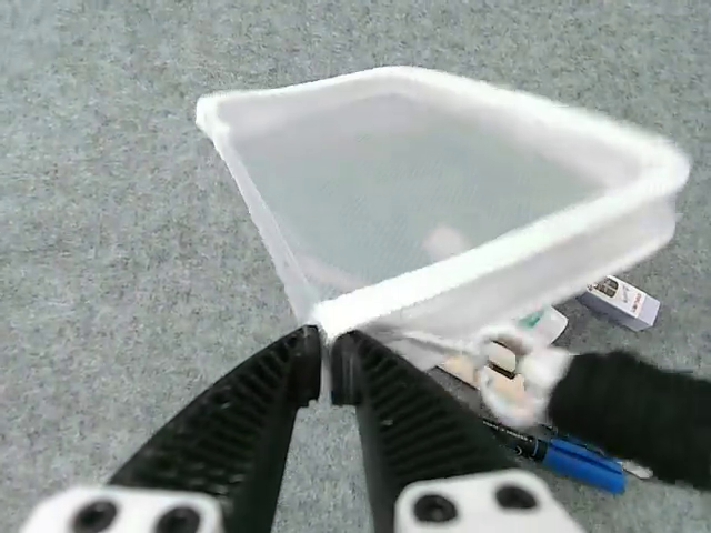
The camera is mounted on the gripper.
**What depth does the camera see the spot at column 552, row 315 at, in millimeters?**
About 257 millimeters.

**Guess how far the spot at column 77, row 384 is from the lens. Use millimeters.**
Around 248 millimeters.

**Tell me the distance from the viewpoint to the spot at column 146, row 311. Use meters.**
The spot at column 146, row 311 sits about 0.260 meters away.

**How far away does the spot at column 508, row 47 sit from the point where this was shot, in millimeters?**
Close to 330 millimeters.

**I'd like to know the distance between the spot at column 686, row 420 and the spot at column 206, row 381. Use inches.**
I'd say 7.8 inches.

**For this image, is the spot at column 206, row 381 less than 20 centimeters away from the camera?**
No

